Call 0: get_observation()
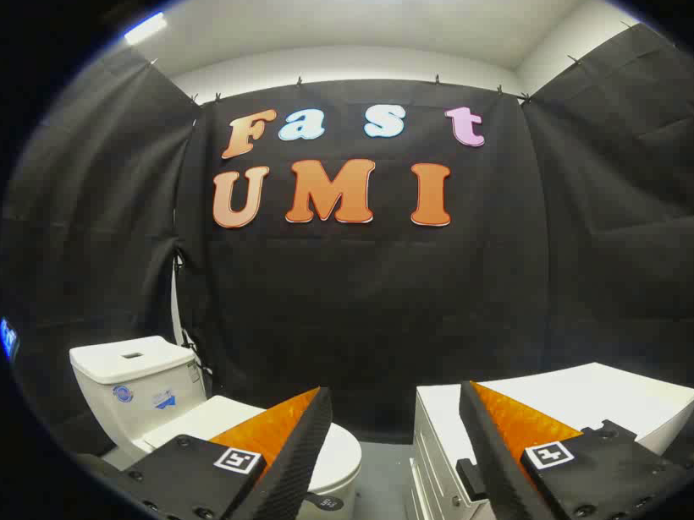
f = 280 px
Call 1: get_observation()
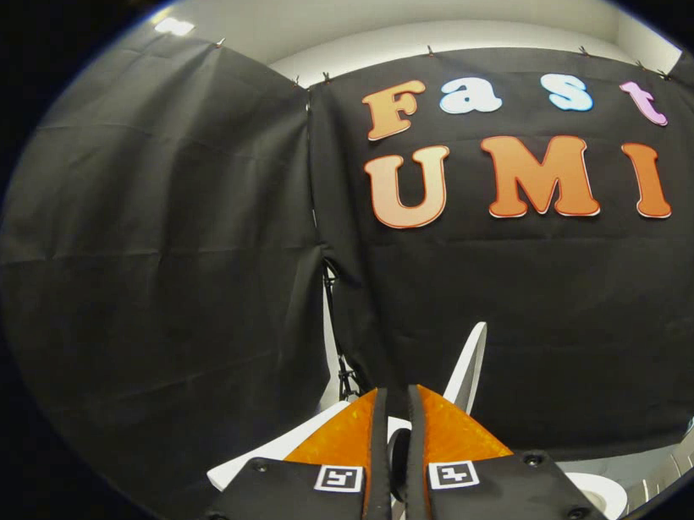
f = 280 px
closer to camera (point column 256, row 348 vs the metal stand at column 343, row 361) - point column 256, row 348
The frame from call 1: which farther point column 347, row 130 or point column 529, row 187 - point column 347, row 130
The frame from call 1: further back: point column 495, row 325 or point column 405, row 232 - point column 405, row 232
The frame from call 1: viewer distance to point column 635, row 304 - 517 mm
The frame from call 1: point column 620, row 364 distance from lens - 536 mm
